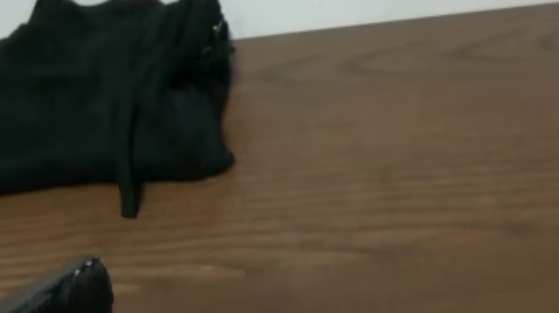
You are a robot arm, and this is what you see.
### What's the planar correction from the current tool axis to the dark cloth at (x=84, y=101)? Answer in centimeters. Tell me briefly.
Move 20.8 cm to the left and 11.4 cm down.

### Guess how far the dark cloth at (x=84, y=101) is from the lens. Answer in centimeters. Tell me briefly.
Estimated at 41.0 cm.

